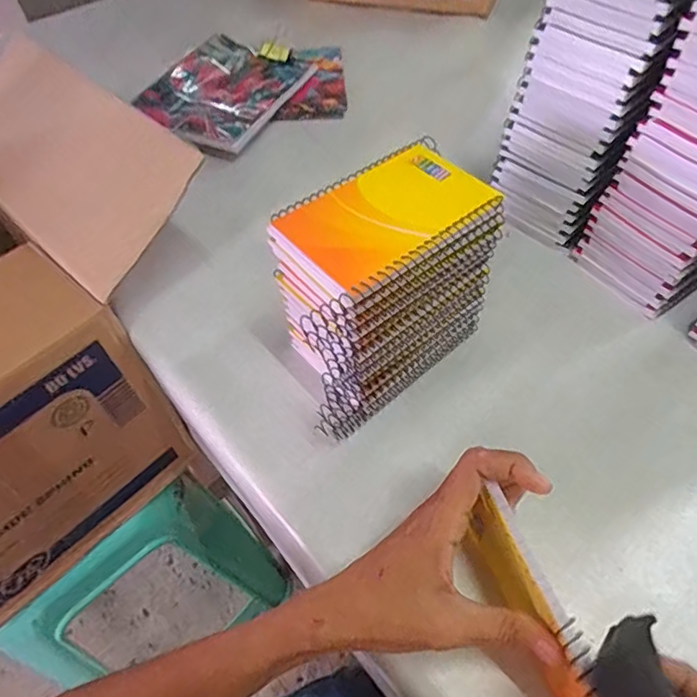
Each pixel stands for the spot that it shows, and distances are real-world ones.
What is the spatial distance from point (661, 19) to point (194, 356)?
0.405 m

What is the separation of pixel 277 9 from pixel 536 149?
43.9cm

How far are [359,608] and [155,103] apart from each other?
55.0cm

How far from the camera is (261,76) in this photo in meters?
0.636

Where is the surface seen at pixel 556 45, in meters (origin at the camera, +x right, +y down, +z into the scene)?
(0.155, -0.225, 0.408)

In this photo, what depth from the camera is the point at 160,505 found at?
24.96 inches

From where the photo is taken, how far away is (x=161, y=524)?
25.33 inches

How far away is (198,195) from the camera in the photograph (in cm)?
54.7

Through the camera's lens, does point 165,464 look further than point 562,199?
Yes

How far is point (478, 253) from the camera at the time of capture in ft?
1.221

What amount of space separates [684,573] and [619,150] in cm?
30.5

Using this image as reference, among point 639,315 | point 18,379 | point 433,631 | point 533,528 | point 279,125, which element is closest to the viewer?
point 433,631

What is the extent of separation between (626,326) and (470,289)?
16.0 centimetres

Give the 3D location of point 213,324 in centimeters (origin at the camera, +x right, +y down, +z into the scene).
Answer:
(-11.5, -2.1, 46.8)

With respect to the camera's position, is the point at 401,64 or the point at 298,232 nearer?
the point at 298,232

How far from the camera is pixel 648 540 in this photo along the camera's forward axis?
0.363 meters

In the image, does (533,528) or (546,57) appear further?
(546,57)

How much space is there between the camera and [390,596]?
0.968 feet

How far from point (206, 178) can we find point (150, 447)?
28.3cm

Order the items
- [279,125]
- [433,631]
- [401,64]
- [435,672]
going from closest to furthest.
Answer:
[433,631] < [435,672] < [279,125] < [401,64]

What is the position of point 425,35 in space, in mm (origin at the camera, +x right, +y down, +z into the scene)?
(99, -402, 707)

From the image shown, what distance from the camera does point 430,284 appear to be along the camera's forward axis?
0.358 metres

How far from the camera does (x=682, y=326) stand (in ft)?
1.494
